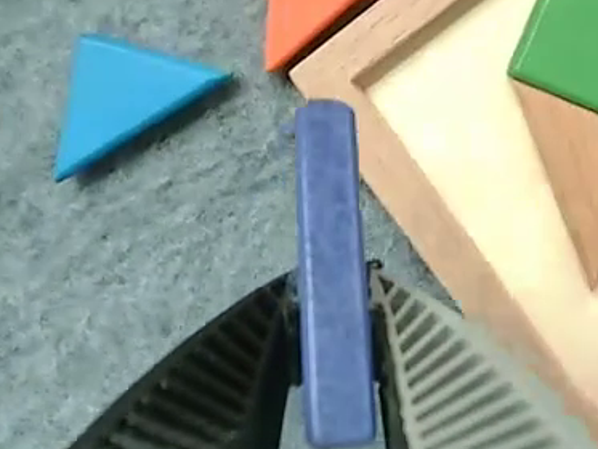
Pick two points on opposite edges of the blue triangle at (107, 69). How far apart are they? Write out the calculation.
True size ≈ 2.4 cm
Opposite edges: (86, 35), (143, 128)
Apparent size = √((143 - 86)² + (128 - 35)²) = 109 px
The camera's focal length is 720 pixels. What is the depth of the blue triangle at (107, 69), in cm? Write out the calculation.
Depth = focal length × true size / apparent size = 720 × 2.4 / 109 = 15.9 cm
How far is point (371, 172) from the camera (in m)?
0.158
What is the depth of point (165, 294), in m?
0.178
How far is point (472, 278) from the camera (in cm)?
16.0
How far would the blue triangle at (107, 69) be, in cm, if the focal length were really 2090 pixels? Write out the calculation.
Depth = focal length × true size / apparent size = 2090 × 2.4 / 109 = 46.0 cm
